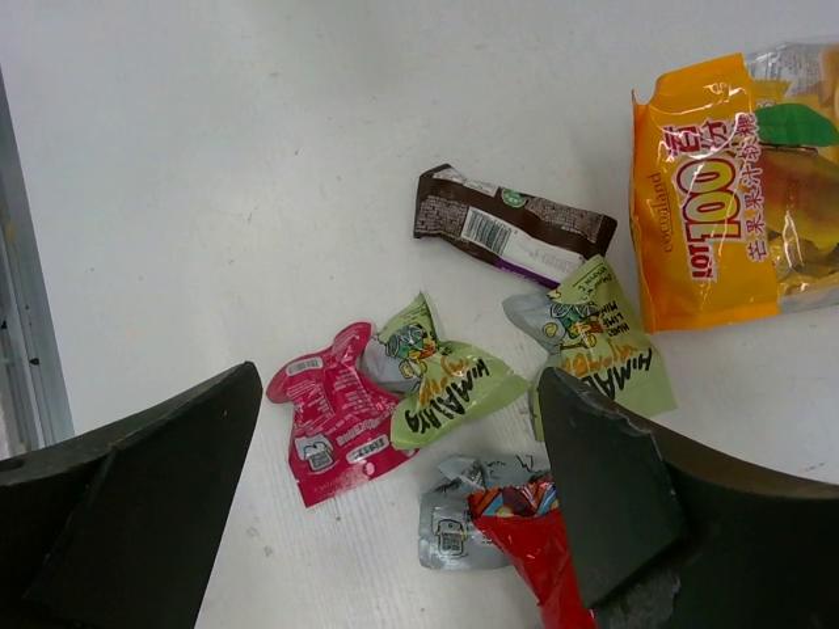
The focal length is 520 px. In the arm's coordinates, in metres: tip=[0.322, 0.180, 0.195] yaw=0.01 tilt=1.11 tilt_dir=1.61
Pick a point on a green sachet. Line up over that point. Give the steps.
Green sachet: at (452, 383)
Spot straight below the gripper: (424, 408)
Offset right in the image ≈ 0.016 m
Offset up in the image ≈ 0.016 m
Image right, in the arm's axes = (cos(yaw), sin(yaw)) = (cos(0.01), sin(0.01)) = (1.000, 0.010)
Image up, in the arm's axes = (-sin(yaw), cos(yaw)) = (-0.010, 1.000)
Move = offset right × image right + offset up × image up = 0.016 × (1.000, 0.010) + 0.016 × (-0.010, 1.000) = (0.016, 0.016) m
Target = tip + move = (0.322, 0.180) + (0.016, 0.016) = (0.338, 0.196) m
Length of the move = √(0.016² + 0.016²) = 0.023 m
Already lined up (within 0.02 m)? 0.023 ≥ 0.02, so no
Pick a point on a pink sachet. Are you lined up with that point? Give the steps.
Pink sachet: at (338, 451)
Spot straight below the gripper: (424, 408)
Offset right in the image ≈ -0.053 m
Offset up in the image ≈ -0.025 m
Image right, in the arm's axes = (cos(yaw), sin(yaw)) = (cos(0.01), sin(0.01)) = (1.000, 0.010)
Image up, in the arm's axes = (-sin(yaw), cos(yaw)) = (-0.010, 1.000)
Move = offset right × image right + offset up × image up = -0.053 × (1.000, 0.010) + (-0.025) × (-0.010, 1.000) = (-0.053, -0.026) m
Target = tip + move = (0.322, 0.180) + (-0.053, -0.026) = (0.269, 0.154) m
Length of the move = √((-0.053)² + (-0.026)²) = 0.059 m
Lined up (within 0.02 m)? 0.059 ≥ 0.02, so no
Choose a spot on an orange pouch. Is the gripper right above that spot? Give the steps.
Orange pouch: at (736, 197)
Spot straight below the gripper: (424, 408)
Offset right in the image ≈ 0.154 m
Offset up in the image ≈ 0.098 m
Image right, in the arm's axes = (cos(yaw), sin(yaw)) = (cos(0.01), sin(0.01)) = (1.000, 0.010)
Image up, in the arm's axes = (-sin(yaw), cos(yaw)) = (-0.010, 1.000)
Move = offset right × image right + offset up × image up = 0.154 × (1.000, 0.010) + 0.098 × (-0.010, 1.000) = (0.153, 0.100) m
Target = tip + move = (0.322, 0.180) + (0.153, 0.100) = (0.475, 0.280) m
Length of the move = √(0.153² + 0.100²) = 0.183 m
Lined up (within 0.02 m)? 0.183 ≥ 0.02, so no
